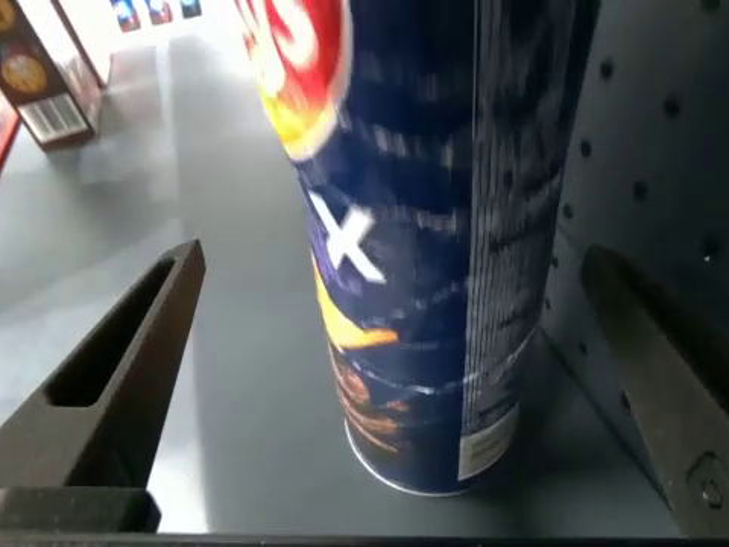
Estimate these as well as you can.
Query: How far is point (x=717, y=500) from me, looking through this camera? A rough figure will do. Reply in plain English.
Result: That's 8 centimeters.
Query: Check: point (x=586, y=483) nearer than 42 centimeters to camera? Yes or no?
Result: Yes.
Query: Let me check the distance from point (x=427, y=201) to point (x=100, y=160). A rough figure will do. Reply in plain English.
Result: The distance is about 36 centimeters.
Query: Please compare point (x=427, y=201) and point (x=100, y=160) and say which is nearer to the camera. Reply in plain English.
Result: Point (x=427, y=201) is closest.
